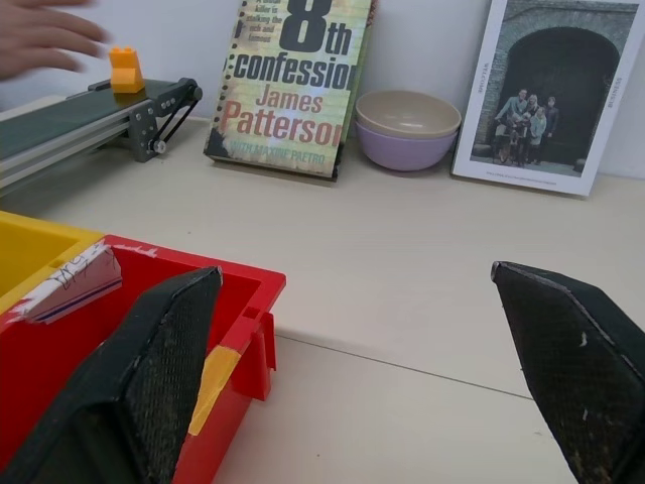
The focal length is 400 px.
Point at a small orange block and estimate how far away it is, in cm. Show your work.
Position in the image: (124, 71)
Edge pixels: (125, 48), (127, 93)
Size in pixels = sqrt((127 - 125)^2 + (93 - 48)^2) = 45 px
Real size: about 5.6 cm
Depth = focal length * real size / size in pixels = 400 * 5.6 / 45 = 49.8 cm
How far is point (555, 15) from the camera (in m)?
0.45
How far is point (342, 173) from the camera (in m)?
0.52
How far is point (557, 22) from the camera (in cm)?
44.6
